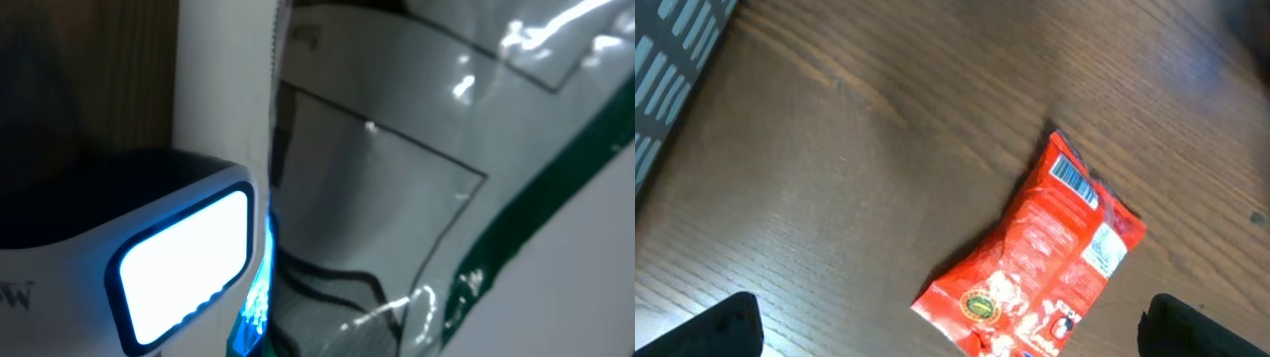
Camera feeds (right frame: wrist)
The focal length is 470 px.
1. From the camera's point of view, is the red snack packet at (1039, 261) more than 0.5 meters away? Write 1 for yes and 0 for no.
0
